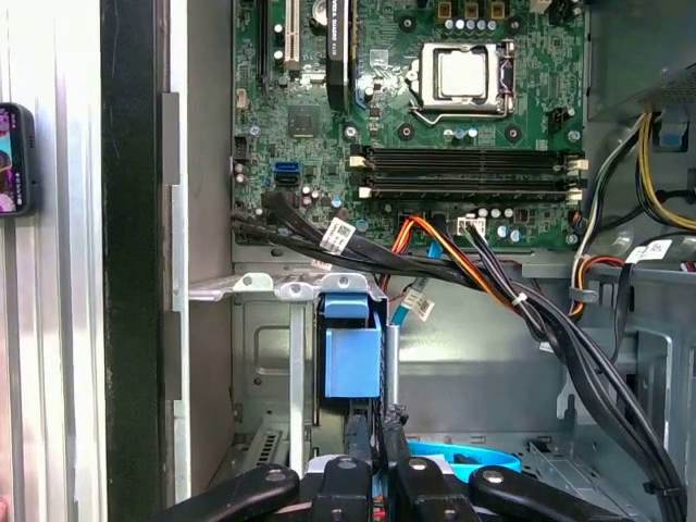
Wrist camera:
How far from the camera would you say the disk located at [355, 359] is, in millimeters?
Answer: 164 mm.
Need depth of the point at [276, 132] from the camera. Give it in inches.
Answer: 11.7 in.
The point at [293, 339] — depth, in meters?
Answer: 0.166 m.
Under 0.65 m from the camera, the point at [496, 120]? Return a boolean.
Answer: True
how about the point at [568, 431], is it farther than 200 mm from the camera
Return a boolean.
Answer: True
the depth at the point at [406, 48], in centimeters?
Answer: 29.8 cm.
